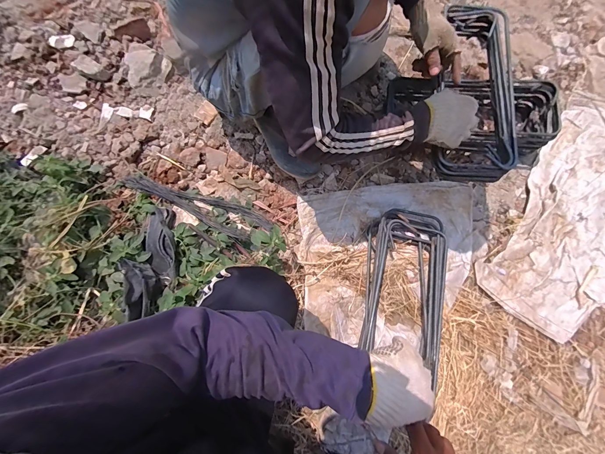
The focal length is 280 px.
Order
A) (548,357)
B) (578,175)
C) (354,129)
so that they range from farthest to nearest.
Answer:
(578,175)
(548,357)
(354,129)

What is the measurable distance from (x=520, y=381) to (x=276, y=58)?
86.5 cm

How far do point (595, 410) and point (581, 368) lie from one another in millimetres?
90

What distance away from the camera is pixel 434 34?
1.841ft

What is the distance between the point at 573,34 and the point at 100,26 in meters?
1.458

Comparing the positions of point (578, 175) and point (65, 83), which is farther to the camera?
point (65, 83)

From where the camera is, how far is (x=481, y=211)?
0.765m

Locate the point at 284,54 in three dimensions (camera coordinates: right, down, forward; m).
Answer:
(-0.021, -0.207, 0.334)

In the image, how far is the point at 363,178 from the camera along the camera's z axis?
0.769m

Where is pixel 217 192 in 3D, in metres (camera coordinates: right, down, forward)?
(-0.233, -0.096, 0.764)

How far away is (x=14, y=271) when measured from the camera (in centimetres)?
72.5

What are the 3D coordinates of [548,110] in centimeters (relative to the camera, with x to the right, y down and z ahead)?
(64.2, -30.5, 72.6)

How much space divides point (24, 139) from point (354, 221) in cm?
98.2

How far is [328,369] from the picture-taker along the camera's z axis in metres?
0.298

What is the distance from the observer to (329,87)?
378 millimetres

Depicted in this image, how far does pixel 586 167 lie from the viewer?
2.514 feet

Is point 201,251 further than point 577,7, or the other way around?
point 577,7

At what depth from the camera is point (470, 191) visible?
73.1 cm

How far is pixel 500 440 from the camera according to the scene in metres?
0.637

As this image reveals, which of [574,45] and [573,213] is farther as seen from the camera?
[574,45]

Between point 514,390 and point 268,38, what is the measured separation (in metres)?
0.888

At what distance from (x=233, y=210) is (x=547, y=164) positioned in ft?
2.881

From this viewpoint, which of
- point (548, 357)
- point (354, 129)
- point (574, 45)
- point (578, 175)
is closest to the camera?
point (354, 129)
